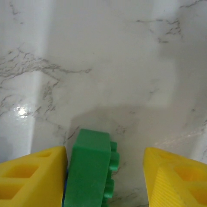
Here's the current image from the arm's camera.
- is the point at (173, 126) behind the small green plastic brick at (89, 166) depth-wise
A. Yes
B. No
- A. Yes
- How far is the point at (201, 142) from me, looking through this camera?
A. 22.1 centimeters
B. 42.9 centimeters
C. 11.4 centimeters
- C. 11.4 centimeters
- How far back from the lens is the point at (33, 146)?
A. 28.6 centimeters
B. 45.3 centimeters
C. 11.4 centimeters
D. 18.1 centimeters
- C. 11.4 centimeters
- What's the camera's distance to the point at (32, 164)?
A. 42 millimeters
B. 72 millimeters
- B. 72 millimeters
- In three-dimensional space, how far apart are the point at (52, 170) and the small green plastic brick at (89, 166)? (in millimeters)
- 17 millimeters
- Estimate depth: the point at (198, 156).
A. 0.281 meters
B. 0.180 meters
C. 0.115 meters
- C. 0.115 meters
